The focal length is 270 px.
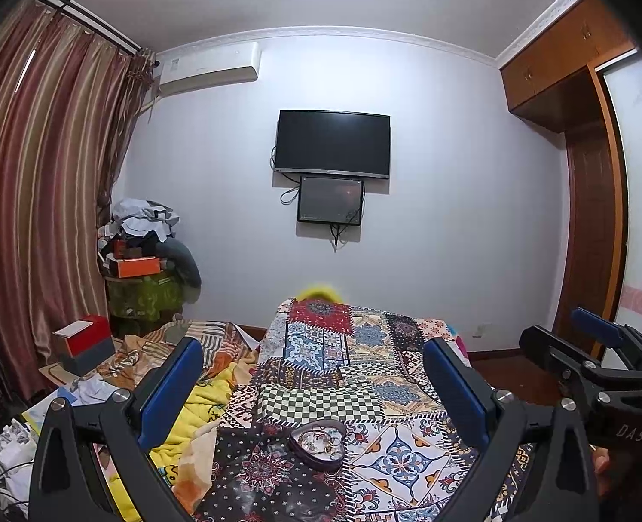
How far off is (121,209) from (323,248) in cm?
144.0

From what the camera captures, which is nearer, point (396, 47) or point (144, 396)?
point (144, 396)

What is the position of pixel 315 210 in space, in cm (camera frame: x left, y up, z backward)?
(3.5, 31.4, -161.1)

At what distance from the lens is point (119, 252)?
130.8cm

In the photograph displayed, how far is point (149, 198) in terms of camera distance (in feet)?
5.594

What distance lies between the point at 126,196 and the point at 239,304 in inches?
52.70

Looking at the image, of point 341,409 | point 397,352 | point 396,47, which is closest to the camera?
point 341,409

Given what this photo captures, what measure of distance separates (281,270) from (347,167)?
79.2cm

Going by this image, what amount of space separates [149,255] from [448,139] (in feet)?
6.980

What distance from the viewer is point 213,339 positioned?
3.592 ft

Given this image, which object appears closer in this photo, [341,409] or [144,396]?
[144,396]

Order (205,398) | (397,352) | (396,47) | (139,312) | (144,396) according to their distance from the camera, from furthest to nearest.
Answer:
(396,47)
(139,312)
(397,352)
(205,398)
(144,396)

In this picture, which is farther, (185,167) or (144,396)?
(185,167)

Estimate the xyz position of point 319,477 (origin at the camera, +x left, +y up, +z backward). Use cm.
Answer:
(0.0, -34.2, -31.6)

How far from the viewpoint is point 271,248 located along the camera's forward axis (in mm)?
1731

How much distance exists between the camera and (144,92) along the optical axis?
1.537 m

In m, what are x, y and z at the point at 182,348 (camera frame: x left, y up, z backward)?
(0.058, -0.037, -0.096)

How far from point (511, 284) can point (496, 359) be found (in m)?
0.645

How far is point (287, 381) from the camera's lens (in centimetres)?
66.5

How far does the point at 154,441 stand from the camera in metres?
0.060

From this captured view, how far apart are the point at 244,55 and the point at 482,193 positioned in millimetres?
1980

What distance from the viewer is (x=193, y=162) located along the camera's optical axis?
1667 millimetres

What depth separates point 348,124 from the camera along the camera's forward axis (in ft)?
5.019
